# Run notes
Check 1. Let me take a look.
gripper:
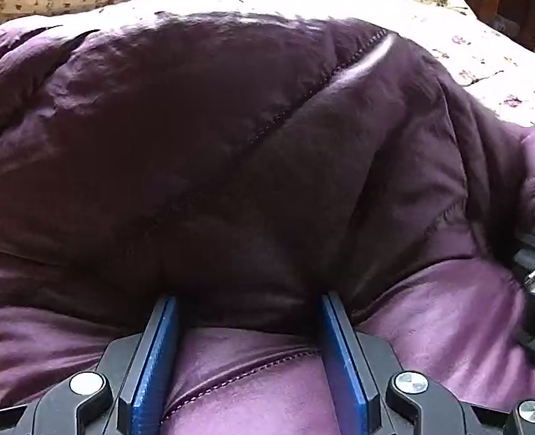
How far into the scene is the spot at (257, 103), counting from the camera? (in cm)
approx. 11.6 cm
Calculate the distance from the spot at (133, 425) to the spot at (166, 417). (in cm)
approx. 2.0 cm
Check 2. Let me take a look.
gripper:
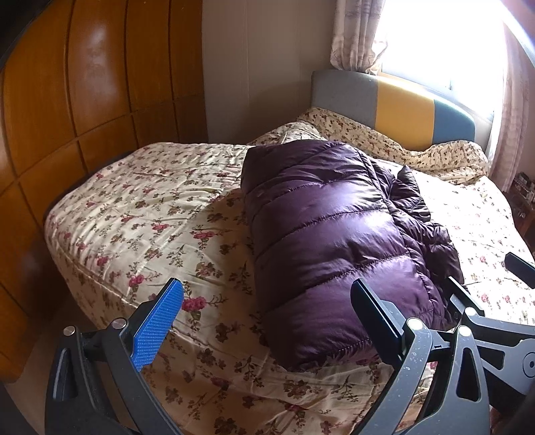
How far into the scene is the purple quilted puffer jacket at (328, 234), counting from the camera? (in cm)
approx. 17.5 cm
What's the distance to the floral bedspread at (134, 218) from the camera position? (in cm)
approx. 35.3 cm
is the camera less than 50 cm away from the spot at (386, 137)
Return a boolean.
false
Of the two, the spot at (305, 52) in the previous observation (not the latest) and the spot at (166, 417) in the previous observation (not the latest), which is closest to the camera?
the spot at (166, 417) in the previous observation (not the latest)
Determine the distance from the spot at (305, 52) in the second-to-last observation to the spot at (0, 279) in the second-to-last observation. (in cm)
approx. 11.8 cm
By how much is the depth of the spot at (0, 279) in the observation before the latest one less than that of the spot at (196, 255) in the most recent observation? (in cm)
16.0 cm
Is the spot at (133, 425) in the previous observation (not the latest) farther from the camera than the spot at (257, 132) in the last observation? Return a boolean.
false
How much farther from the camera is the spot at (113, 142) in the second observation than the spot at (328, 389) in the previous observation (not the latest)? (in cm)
77.7 cm
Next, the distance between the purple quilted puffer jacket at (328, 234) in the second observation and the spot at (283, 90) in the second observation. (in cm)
approx. 155.2 cm
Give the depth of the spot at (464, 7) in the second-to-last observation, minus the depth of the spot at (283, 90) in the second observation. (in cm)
-63.9 cm
